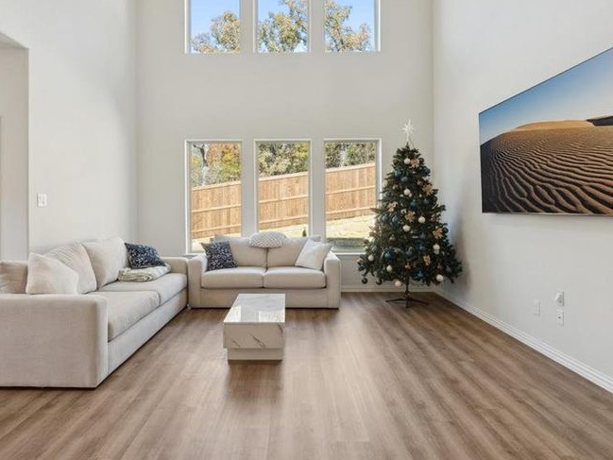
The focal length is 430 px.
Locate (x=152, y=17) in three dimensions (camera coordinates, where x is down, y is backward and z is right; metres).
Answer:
(-3.33, -6.52, -2.41)

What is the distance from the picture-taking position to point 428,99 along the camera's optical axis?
262 inches

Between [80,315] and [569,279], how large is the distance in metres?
3.67

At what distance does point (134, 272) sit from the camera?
4838 mm

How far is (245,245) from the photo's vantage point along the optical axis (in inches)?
243

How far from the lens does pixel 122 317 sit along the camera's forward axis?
11.2 ft

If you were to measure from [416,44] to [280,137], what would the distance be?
2.51m

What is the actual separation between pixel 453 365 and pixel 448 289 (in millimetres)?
2690

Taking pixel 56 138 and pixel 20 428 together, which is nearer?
pixel 20 428

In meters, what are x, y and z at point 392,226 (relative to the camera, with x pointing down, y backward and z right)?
(-0.05, -5.66, 1.11)

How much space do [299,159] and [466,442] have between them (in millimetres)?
5061

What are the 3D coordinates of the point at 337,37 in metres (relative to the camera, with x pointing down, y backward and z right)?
(-3.04, -6.72, 0.48)

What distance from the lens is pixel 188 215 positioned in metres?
6.77

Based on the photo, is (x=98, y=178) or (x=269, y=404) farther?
(x=98, y=178)

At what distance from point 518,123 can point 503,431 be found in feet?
8.65

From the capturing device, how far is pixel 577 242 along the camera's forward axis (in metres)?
3.35

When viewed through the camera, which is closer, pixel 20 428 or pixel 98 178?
pixel 20 428

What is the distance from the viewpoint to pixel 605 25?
3028 mm

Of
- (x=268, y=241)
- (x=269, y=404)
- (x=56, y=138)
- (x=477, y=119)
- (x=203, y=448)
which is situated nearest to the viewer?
(x=203, y=448)

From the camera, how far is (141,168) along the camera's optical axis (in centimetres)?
659

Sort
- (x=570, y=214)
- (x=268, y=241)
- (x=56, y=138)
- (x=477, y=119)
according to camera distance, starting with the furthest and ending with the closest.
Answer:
(x=268, y=241)
(x=477, y=119)
(x=56, y=138)
(x=570, y=214)

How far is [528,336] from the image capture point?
4053 mm

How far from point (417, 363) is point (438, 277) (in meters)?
2.14
